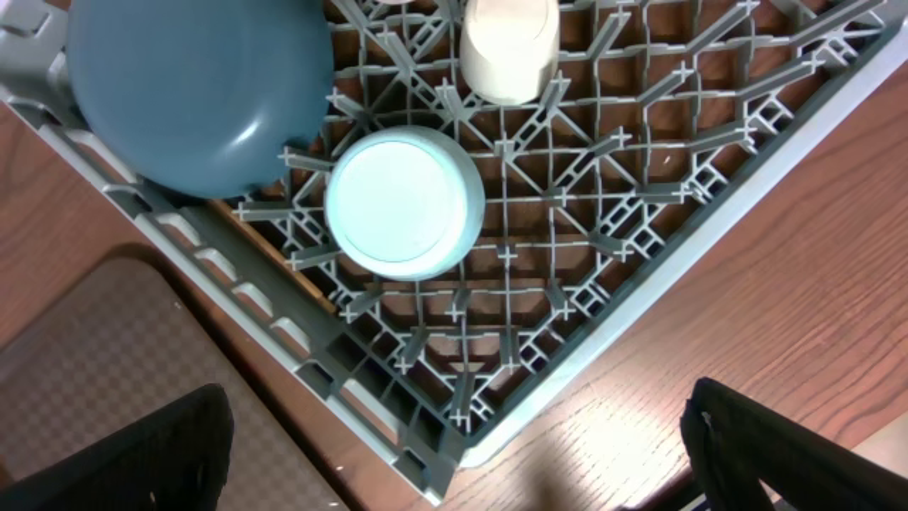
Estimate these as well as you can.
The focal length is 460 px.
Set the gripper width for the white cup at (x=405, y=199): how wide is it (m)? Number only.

0.109

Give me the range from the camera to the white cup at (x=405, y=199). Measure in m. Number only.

0.309

